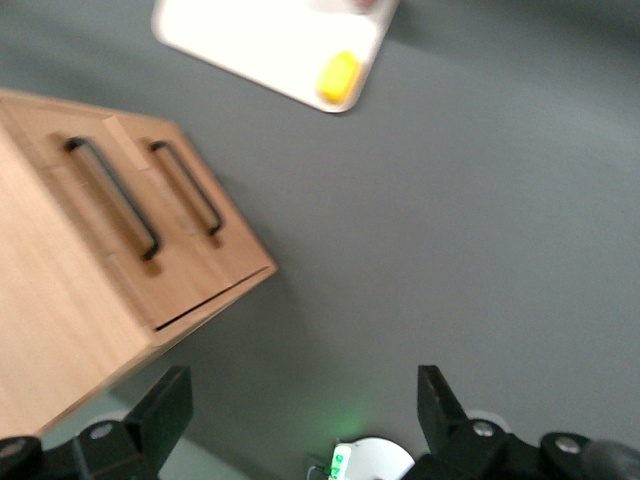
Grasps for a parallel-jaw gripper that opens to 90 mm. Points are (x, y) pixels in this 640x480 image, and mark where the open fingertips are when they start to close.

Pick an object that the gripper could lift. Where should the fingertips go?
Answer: [[321, 70], [361, 96]]

